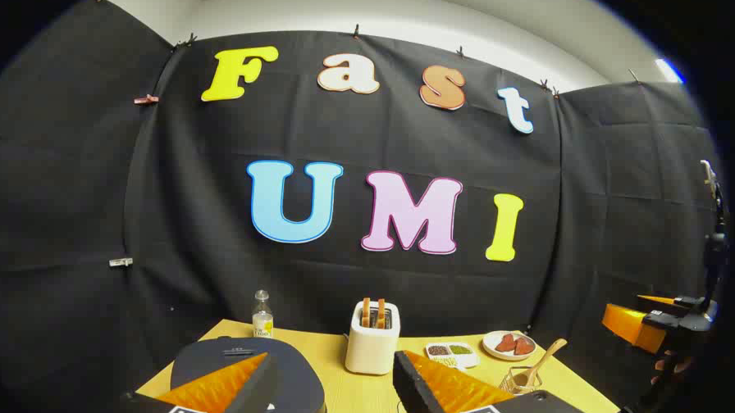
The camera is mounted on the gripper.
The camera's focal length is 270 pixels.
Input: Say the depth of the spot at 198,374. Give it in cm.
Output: 25 cm
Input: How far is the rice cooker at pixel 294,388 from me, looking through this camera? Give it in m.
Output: 0.27 m
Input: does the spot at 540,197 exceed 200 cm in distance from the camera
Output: no
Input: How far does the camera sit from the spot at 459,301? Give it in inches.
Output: 35 in
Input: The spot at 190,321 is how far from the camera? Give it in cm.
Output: 75 cm
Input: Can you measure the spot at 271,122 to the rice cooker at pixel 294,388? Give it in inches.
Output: 36 in
